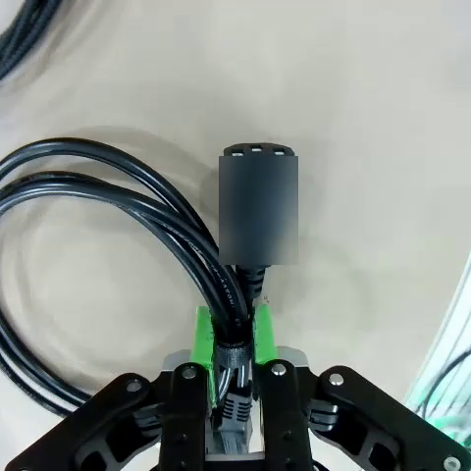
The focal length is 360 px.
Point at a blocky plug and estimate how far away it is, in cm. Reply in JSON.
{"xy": [259, 211], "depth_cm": 11.4}
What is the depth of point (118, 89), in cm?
12.4
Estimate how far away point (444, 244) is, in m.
0.149
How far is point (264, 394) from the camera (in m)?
0.092
